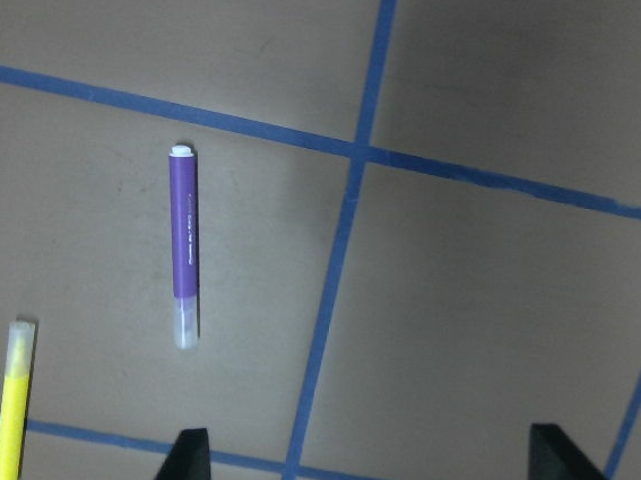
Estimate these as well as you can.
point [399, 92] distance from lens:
33.1 cm
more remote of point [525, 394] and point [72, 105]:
point [525, 394]
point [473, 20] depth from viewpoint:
32.3 cm
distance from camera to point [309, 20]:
32.1 cm
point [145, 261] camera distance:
35.3 cm
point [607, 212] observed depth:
35.3 cm
